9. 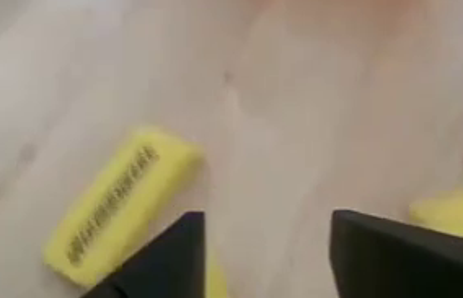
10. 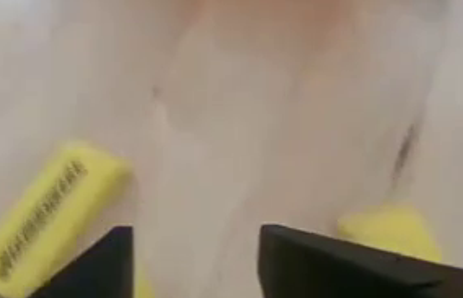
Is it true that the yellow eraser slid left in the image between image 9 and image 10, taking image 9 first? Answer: Yes
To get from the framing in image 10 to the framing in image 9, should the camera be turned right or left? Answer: Left
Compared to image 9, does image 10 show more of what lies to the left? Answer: No
